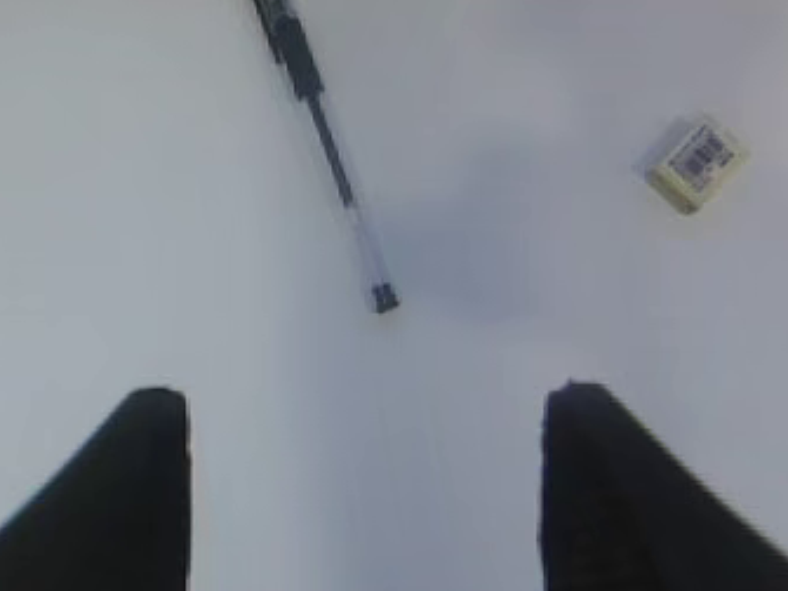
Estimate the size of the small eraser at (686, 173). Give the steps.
Physical span ≈ 3.5 cm
Edge pixels: (664, 196), (727, 133)
Apparent span = √((727 - 664)² + (196 - 133)²) = 89 px
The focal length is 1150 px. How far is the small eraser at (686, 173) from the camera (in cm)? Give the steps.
Distance = focal length × physical span / apparent span = 1150 × 3.5 / 89 = 45.2 cm
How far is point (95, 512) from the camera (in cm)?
9.1
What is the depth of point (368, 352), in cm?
40.2
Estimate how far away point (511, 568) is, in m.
0.39
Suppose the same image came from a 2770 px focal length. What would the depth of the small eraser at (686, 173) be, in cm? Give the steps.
Distance = focal length × physical span / apparent span = 2770 × 3.5 / 89 = 108.9 cm
